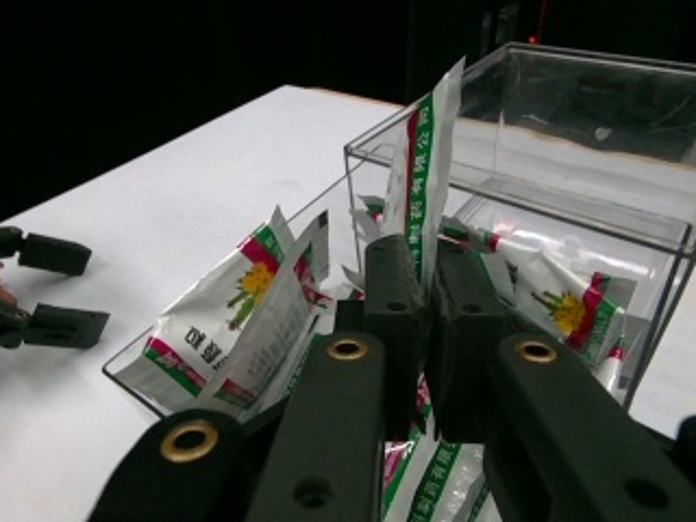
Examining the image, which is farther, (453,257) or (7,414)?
(7,414)

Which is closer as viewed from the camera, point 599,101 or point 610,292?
point 610,292

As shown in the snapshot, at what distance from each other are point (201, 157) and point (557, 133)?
0.336 m

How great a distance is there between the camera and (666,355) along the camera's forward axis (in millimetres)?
248

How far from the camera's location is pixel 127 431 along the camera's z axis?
0.253 meters

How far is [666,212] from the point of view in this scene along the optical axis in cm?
32.5

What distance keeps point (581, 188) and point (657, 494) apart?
0.355 metres

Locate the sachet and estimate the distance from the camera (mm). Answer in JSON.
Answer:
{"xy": [427, 164], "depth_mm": 102}

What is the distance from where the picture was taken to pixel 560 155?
1.162 ft

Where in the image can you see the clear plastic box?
(614, 120)

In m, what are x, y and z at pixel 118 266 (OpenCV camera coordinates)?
(-0.171, 0.004, 0.363)

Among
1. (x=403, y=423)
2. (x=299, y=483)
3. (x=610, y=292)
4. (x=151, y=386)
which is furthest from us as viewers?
(x=610, y=292)

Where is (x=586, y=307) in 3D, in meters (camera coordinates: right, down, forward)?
(0.097, 0.019, 0.188)

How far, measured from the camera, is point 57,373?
0.946ft

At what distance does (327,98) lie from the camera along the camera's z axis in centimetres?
57.2

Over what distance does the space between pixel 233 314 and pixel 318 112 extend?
1.343 ft

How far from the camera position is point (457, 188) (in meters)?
0.198

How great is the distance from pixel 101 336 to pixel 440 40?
51.03 inches

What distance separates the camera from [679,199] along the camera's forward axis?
0.313 meters
